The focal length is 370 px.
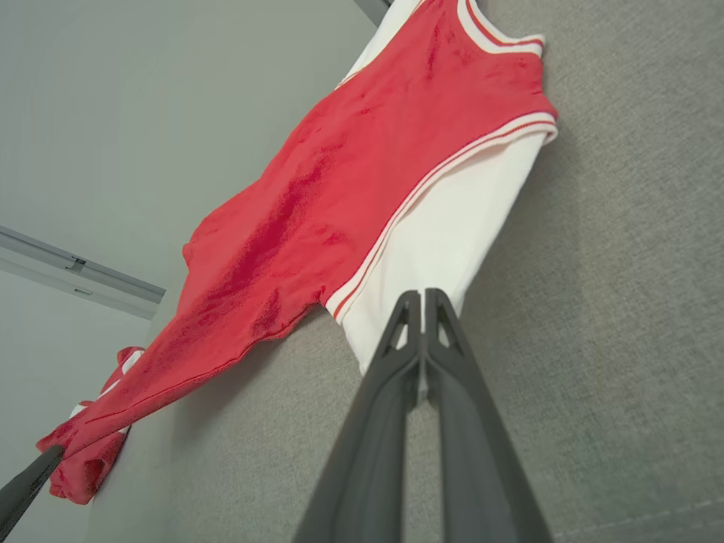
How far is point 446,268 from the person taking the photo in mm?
145

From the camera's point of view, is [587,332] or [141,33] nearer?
[587,332]

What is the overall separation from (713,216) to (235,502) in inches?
12.57

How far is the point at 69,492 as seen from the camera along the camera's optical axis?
516 millimetres

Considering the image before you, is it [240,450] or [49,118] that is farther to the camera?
[49,118]

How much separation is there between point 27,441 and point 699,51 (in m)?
1.12

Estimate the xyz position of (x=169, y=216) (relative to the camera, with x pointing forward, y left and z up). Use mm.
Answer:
(1028, 495, 142)

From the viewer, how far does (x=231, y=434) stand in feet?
0.97

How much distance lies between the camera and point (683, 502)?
0.333 ft

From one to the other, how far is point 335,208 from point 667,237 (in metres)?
0.20

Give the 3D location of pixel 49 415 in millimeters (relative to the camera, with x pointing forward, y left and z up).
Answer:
(838, 651, -301)

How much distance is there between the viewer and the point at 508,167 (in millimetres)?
148

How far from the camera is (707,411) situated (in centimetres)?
10.1

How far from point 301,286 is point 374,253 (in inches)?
3.43

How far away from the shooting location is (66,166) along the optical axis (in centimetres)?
89.9

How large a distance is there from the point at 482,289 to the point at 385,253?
0.05 m

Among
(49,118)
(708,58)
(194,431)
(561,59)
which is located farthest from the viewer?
(49,118)

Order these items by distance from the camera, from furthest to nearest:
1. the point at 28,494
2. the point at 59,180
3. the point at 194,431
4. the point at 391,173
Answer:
the point at 59,180, the point at 194,431, the point at 28,494, the point at 391,173

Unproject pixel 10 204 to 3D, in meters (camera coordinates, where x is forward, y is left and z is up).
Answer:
(0.979, 0.851, 0.165)

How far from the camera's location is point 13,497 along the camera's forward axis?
0.838 feet

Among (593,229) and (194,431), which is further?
(194,431)

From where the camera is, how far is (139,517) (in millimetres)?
388

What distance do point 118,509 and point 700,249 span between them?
22.71 inches
